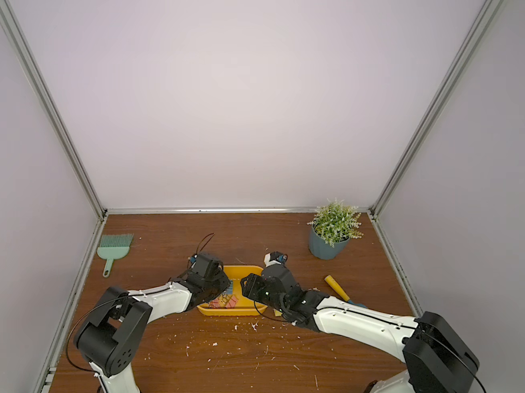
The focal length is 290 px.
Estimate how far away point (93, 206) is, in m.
1.219
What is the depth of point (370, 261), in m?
1.098
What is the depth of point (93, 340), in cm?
49.0
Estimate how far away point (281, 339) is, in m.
0.883
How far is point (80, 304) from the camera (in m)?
0.976
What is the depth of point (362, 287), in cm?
99.6
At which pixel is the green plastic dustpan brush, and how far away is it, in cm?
(112, 247), 112.2 cm
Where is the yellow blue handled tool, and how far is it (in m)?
(329, 279), 0.999 m
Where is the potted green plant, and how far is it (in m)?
(333, 224), 0.957 m
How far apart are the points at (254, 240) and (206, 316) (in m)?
0.367
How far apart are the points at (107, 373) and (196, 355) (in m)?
0.407
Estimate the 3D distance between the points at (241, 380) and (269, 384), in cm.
7.9
